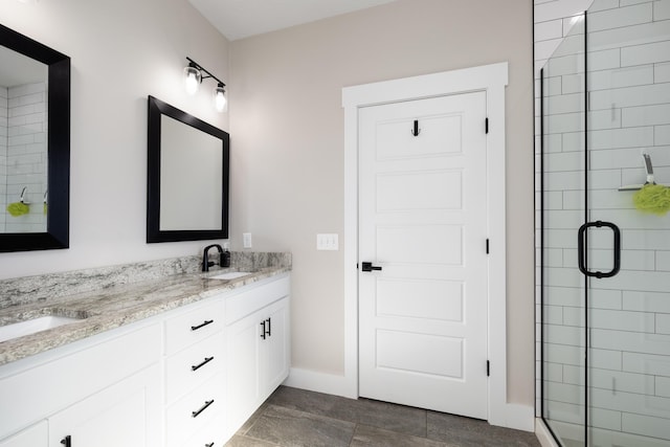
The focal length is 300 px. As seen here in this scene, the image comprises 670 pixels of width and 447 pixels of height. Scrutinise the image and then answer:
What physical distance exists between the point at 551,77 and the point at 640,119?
2.23 ft

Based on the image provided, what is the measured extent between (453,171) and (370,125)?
68 cm

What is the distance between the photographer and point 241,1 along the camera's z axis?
209cm

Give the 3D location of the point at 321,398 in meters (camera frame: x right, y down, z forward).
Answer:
(-0.09, 1.27, 2.15)

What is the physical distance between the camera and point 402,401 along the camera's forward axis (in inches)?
81.5

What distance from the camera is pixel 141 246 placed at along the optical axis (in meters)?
1.76

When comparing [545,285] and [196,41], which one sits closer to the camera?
[545,285]

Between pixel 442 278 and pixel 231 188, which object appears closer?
pixel 442 278

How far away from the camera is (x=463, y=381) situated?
6.40 ft

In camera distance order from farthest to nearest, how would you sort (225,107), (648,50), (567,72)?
(225,107), (567,72), (648,50)

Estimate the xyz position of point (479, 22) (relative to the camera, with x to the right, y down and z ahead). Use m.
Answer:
(0.94, -1.30, 1.92)

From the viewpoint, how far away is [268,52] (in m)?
2.42

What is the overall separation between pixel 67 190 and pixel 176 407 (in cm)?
110

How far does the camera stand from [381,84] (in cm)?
211

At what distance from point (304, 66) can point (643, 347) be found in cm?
254

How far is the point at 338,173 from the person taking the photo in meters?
2.22

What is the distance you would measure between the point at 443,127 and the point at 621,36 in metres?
0.90

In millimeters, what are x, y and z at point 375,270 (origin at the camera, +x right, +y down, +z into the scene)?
(293, 342, 2156)

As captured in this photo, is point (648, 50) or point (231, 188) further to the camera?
point (231, 188)

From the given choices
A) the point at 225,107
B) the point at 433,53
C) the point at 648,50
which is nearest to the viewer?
the point at 648,50

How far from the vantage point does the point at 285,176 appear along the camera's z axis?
2354 millimetres

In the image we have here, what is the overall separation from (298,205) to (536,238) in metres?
1.61

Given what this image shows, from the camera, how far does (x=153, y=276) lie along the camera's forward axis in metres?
1.80
